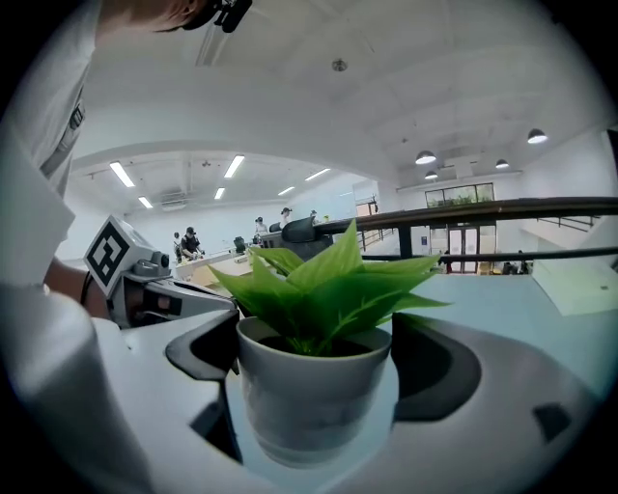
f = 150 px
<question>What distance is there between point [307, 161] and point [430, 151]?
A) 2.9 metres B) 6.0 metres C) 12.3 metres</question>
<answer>A</answer>
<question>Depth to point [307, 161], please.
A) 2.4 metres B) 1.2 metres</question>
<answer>A</answer>
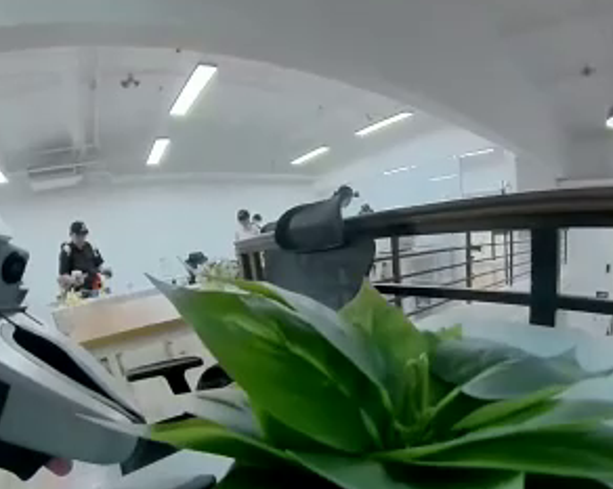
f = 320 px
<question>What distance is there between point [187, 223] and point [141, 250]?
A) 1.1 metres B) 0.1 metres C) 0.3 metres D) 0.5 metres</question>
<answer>A</answer>
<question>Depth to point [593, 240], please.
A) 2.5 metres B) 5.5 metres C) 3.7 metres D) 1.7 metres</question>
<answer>B</answer>
